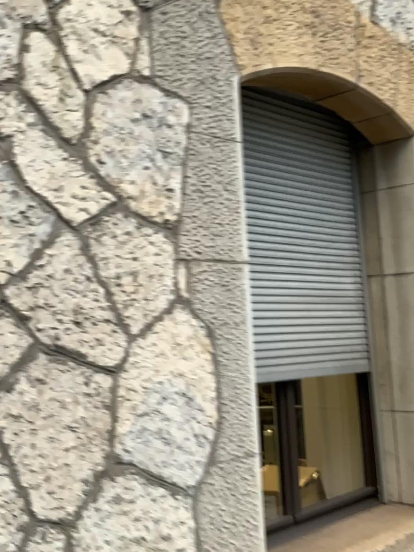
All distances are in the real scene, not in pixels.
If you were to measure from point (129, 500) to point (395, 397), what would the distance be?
1.91 m

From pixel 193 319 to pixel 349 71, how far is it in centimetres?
151

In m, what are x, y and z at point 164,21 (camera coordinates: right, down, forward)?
(-0.15, -0.88, 2.55)

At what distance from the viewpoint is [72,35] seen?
88.5 inches

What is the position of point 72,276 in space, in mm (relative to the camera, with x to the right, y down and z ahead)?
(-383, 1, 2183)

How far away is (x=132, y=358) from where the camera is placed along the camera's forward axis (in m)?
2.31

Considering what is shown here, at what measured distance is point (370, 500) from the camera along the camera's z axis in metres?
3.84

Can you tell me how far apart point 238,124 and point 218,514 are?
1.66 metres

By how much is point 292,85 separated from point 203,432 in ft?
5.17

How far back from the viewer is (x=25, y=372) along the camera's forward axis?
80.6 inches

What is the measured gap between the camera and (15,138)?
209 cm

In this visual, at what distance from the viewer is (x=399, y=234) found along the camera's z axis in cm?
377

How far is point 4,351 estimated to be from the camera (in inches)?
79.0

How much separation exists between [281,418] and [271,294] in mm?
548

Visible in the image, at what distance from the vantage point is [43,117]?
7.08 feet

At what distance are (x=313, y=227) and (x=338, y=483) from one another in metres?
1.24

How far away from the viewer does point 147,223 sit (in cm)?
241

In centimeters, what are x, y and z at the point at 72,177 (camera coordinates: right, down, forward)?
(-39, -29, 221)
